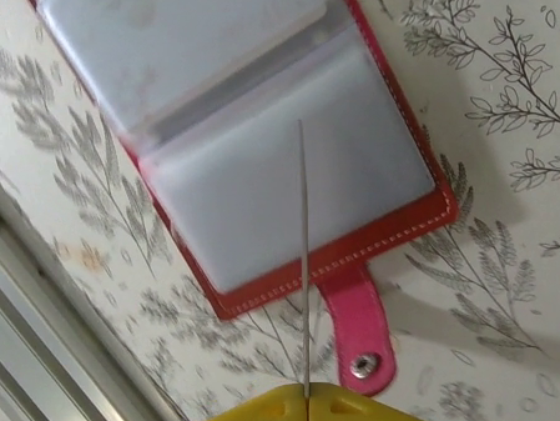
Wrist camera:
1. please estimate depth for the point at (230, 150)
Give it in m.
roughly 0.18m
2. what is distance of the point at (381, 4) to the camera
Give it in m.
roughly 0.16m
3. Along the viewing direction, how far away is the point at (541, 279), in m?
roughly 0.18m
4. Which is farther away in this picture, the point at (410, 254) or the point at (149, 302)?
the point at (149, 302)
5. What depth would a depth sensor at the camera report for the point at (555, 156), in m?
roughly 0.16m
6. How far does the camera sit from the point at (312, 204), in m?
roughly 0.18m
